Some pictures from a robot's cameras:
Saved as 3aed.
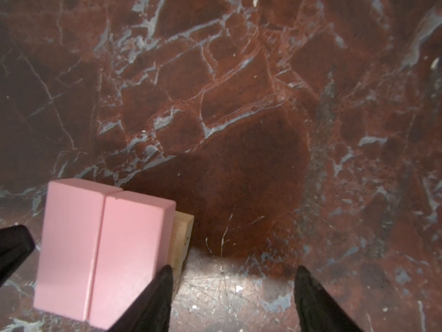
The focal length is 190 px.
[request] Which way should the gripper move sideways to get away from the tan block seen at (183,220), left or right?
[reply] Right
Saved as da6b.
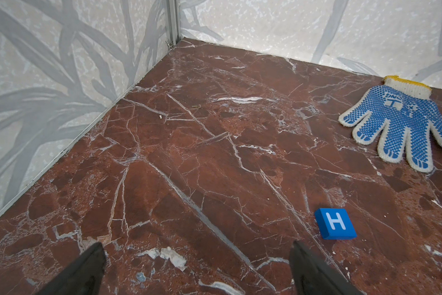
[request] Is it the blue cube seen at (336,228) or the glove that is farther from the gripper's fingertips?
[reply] The glove
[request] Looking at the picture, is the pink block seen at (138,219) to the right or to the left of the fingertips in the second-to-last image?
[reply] Left
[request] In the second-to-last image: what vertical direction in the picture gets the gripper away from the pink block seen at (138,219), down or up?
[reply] Down
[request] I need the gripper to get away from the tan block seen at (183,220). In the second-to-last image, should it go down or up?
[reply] Down
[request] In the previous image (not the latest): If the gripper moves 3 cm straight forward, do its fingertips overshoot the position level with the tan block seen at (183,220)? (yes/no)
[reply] Yes
